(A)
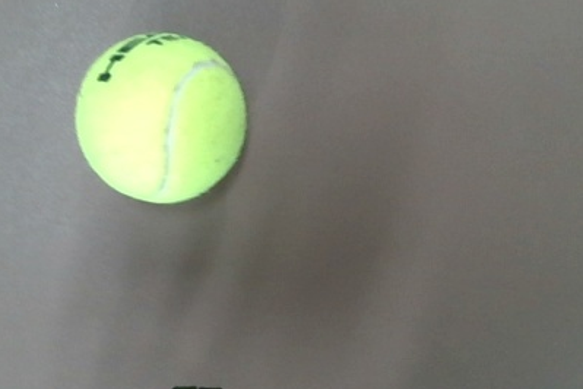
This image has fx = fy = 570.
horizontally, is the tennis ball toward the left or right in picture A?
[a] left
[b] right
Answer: a
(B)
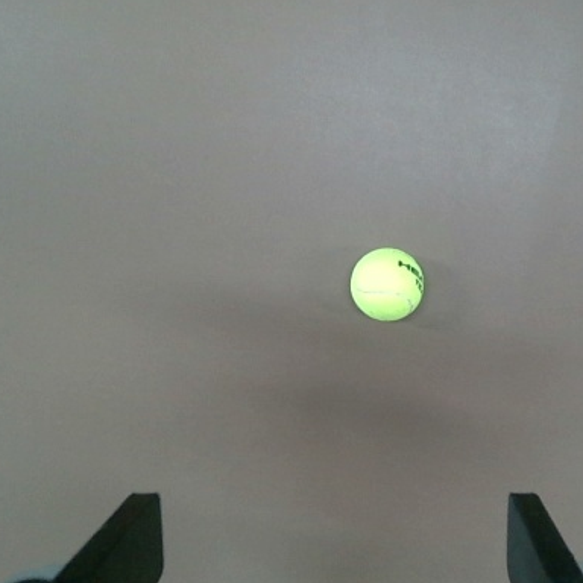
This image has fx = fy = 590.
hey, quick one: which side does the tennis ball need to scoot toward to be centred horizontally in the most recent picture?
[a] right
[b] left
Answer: b
